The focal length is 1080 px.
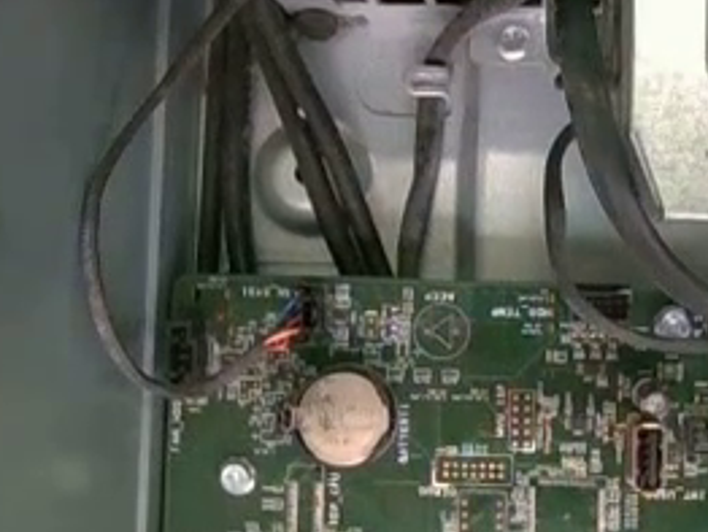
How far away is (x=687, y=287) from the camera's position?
178 mm

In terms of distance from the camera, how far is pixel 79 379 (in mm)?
211

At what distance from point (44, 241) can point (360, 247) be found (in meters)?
0.079

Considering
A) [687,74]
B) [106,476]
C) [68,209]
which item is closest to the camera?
[687,74]

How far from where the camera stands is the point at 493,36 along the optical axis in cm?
24.6

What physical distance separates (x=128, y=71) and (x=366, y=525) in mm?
108

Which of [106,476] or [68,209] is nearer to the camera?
[68,209]

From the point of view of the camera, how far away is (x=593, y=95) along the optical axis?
0.531ft

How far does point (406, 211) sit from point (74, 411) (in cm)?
8.6

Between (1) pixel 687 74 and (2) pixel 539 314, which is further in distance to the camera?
(2) pixel 539 314

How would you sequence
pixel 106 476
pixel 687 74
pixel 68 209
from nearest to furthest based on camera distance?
pixel 687 74
pixel 68 209
pixel 106 476

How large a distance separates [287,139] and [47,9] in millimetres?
79

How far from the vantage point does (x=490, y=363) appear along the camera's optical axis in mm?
234

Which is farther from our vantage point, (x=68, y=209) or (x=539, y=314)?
(x=539, y=314)

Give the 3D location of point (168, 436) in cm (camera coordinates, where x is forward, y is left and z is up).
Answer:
(24.7, 4.0, -3.7)

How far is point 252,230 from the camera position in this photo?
10.26 inches

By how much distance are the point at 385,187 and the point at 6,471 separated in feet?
0.357

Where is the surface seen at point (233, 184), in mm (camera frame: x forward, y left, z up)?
(258, 27, 19)

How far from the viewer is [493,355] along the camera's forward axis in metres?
0.234

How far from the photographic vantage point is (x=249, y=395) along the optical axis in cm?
24.3

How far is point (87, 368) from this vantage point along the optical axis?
213 mm

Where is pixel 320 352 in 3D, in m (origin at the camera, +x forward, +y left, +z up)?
(0.241, 0.007, -0.019)

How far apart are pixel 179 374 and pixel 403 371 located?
48 millimetres
